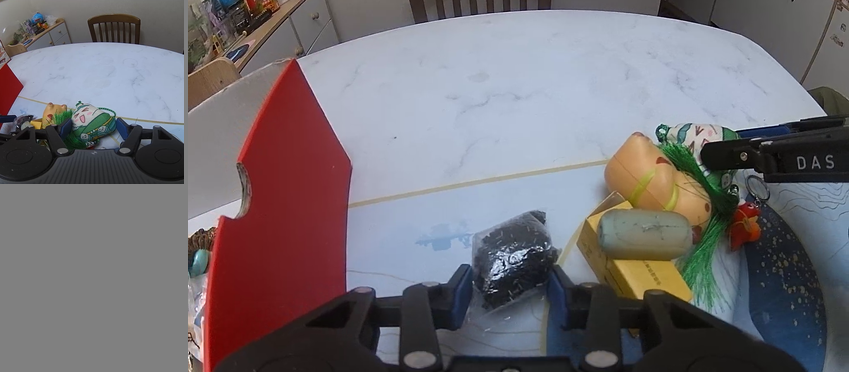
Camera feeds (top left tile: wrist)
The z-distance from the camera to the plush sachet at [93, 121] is 14.6 cm.
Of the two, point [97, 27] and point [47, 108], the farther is point [97, 27].
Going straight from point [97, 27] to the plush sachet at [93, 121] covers 92.8 cm.
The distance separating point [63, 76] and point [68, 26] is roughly 95.6 cm.
